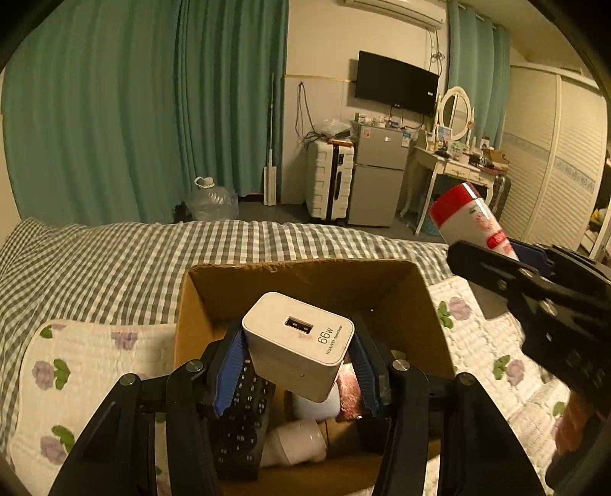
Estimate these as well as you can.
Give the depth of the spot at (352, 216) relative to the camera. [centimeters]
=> Roughly 177 centimetres from the viewpoint.
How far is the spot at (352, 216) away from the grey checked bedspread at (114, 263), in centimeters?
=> I'd say 167 centimetres.
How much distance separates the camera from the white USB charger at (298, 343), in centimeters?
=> It's roughly 9 centimetres from the lens.
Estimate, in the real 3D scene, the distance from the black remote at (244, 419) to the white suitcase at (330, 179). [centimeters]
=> I'd say 158 centimetres.
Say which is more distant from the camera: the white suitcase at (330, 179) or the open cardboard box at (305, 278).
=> The white suitcase lies farther out.
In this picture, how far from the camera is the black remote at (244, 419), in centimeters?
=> About 17 centimetres from the camera.
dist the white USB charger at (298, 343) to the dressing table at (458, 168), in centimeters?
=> Around 194 centimetres, point to point.
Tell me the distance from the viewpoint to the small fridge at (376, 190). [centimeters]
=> Maybe 163 centimetres.
